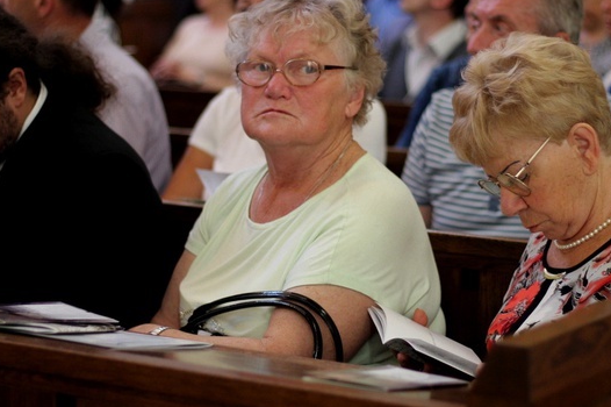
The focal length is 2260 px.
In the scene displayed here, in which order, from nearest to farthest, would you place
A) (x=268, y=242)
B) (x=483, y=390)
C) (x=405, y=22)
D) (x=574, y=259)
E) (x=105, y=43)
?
(x=483, y=390) < (x=574, y=259) < (x=268, y=242) < (x=105, y=43) < (x=405, y=22)

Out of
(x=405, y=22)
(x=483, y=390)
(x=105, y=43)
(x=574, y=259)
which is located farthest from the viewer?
(x=405, y=22)

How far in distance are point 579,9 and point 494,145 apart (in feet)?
9.06

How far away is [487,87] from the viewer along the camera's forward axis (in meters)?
4.34

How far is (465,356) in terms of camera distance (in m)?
4.23

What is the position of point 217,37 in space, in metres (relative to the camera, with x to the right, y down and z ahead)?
(-0.56, -1.05, 14.41)

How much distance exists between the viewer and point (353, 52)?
17.2 feet

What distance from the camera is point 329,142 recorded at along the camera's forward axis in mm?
5214

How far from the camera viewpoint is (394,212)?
4.97 meters

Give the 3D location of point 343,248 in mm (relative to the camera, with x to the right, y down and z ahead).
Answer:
(80, 95, 4798)

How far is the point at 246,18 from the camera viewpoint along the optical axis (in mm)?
5458

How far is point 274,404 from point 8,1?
17.5 ft

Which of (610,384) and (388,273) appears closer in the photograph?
(610,384)

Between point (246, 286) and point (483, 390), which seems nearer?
point (483, 390)

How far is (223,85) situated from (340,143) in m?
8.71

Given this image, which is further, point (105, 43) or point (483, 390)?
point (105, 43)

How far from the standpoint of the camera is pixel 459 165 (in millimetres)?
6910

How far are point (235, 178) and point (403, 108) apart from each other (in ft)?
15.3

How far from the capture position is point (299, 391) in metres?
3.11

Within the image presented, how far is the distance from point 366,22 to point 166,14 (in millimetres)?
12240

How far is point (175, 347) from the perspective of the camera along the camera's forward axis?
368cm

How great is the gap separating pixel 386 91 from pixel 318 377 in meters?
9.17

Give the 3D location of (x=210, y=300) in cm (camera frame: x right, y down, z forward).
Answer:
(-22, 22, 522)
